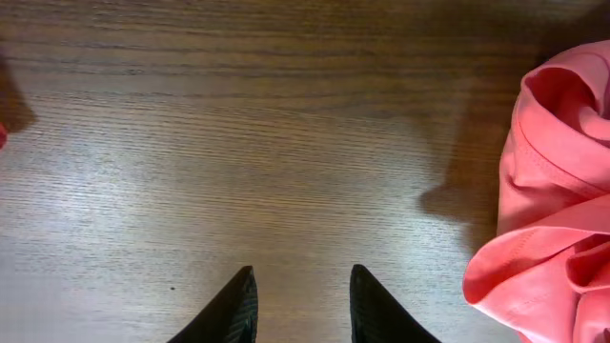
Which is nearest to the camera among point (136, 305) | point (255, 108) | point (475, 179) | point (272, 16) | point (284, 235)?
point (272, 16)

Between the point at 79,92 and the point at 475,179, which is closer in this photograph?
the point at 79,92

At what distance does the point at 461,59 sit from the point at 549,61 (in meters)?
0.034

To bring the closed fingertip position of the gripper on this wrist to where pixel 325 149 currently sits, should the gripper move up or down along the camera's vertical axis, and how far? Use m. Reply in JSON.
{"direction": "up", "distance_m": 0.046}

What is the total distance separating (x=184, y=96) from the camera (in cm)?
15.0

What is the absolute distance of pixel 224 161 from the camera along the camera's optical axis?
0.552 feet

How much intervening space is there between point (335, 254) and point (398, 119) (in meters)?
0.099

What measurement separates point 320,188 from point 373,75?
6.7 centimetres

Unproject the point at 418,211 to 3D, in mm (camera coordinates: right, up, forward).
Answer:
(69, -24, 187)

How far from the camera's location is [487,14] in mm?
132

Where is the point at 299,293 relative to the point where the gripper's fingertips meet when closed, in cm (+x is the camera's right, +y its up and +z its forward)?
(-0.3, -5.5, 13.0)

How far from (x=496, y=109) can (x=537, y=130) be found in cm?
2.5

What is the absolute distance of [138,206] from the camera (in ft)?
0.603

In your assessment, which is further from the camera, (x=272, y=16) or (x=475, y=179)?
(x=475, y=179)

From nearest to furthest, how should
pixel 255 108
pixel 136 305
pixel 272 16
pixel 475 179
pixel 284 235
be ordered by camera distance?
pixel 272 16 → pixel 255 108 → pixel 475 179 → pixel 284 235 → pixel 136 305

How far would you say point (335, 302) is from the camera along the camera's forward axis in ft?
0.758

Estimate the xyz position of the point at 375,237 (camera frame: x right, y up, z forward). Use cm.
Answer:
(4.4, -4.2, 19.7)

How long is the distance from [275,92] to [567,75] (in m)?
0.126

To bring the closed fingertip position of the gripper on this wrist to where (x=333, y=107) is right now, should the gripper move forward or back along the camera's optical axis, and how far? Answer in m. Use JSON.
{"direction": "forward", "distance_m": 0.058}

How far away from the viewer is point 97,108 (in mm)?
152

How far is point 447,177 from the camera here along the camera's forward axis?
0.571 ft

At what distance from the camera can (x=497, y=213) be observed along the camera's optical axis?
18.8 cm

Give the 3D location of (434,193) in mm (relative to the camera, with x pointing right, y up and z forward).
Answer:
(75, -13, 180)

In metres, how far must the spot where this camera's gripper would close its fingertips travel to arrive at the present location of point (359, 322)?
0.022

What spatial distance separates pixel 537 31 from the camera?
0.135 metres

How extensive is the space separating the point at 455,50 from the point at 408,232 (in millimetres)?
109

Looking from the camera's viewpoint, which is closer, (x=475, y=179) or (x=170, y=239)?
(x=475, y=179)
